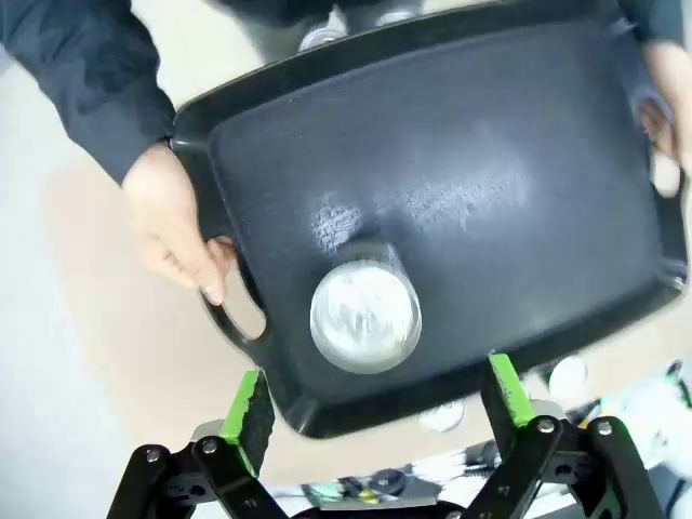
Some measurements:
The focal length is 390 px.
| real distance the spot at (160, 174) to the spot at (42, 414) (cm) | 71 |
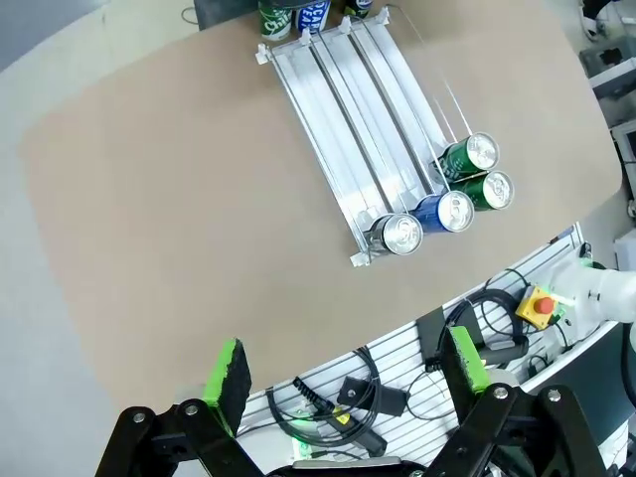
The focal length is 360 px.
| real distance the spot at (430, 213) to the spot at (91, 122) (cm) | 56 |
